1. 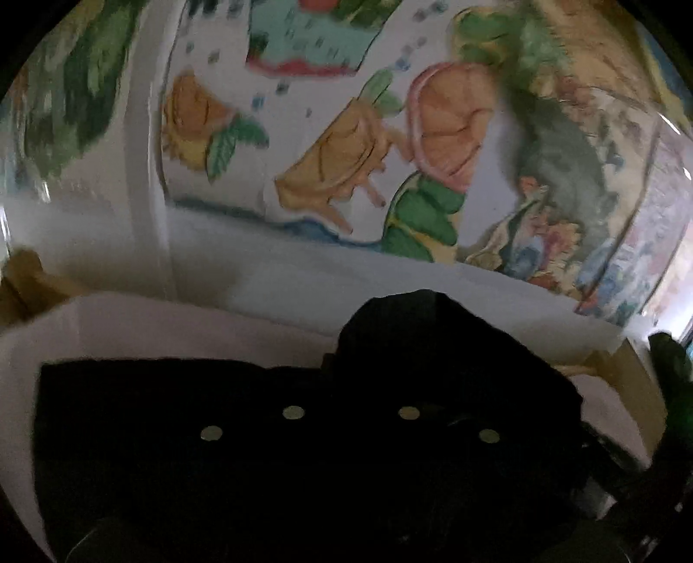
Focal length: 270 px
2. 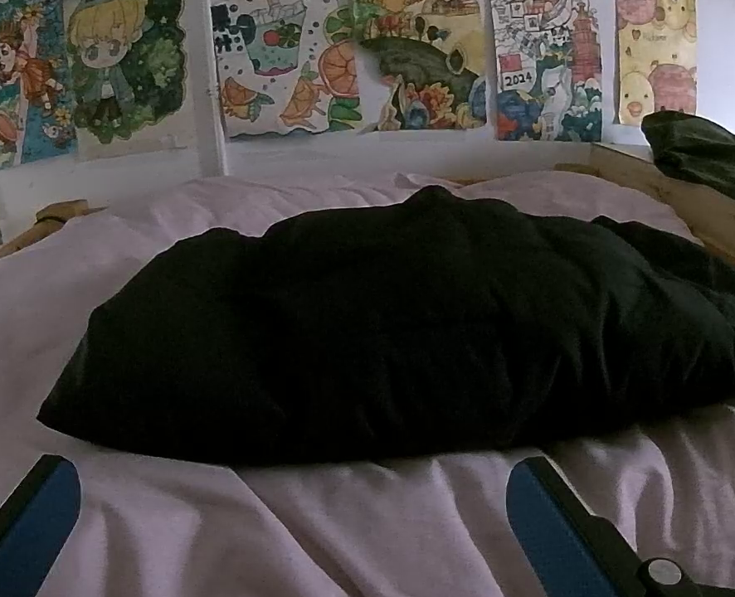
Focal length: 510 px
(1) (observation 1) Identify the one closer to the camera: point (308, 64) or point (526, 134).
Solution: Point (308, 64), by the look of it.
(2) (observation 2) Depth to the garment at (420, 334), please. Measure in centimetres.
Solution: Roughly 26.4 cm from the viewpoint.
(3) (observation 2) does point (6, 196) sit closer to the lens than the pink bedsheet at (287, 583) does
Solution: nope
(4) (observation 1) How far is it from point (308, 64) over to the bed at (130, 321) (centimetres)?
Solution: About 23.3 cm, straight-line.
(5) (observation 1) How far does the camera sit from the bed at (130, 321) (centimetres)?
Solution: The depth is 15.9 cm.
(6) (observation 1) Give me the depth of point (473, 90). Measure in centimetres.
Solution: Estimated at 14.3 cm.
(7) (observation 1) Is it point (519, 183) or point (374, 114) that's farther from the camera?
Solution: Point (519, 183) is the farther one.
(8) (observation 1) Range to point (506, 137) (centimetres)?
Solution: 16.6 cm or so.
